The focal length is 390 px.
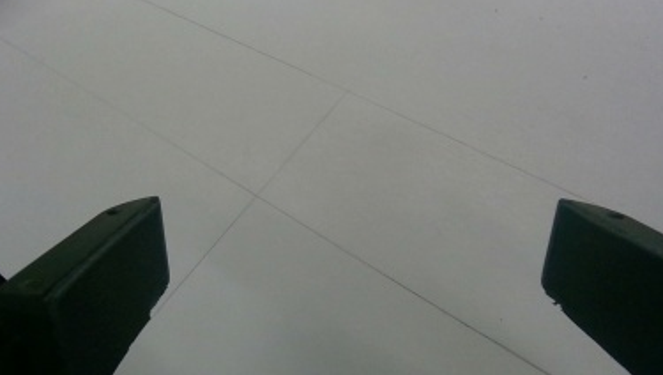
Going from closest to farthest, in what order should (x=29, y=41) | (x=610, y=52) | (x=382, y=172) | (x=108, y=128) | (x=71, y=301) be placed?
(x=71, y=301) < (x=382, y=172) < (x=108, y=128) < (x=610, y=52) < (x=29, y=41)

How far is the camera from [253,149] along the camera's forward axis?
228 millimetres

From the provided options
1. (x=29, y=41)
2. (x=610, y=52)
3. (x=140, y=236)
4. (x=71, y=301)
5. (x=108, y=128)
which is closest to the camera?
(x=71, y=301)

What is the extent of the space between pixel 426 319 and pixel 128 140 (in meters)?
0.20

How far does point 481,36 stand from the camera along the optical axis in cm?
27.3

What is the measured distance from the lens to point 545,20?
0.28 meters

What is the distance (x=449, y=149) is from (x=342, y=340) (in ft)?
0.40

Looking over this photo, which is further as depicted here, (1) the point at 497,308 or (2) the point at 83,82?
(2) the point at 83,82

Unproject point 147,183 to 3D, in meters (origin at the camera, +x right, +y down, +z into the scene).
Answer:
(-0.106, -0.003, 0.218)

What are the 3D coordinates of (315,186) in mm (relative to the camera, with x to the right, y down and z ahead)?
(-9, 0, 214)

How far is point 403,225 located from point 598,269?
0.13 meters

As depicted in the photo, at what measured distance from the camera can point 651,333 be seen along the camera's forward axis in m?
0.07

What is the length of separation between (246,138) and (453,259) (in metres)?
0.14

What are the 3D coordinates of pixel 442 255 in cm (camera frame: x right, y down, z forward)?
(5.5, 3.4, 19.1)

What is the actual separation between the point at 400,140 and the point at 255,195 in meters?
0.09

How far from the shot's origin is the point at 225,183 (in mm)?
217

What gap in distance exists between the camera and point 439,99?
0.24m

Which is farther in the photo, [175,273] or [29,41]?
[29,41]

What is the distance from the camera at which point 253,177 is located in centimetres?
21.8

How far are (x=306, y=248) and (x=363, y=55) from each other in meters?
0.14

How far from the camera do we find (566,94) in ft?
0.80

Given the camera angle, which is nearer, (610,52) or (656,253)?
(656,253)

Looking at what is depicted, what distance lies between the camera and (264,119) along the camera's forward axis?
240mm
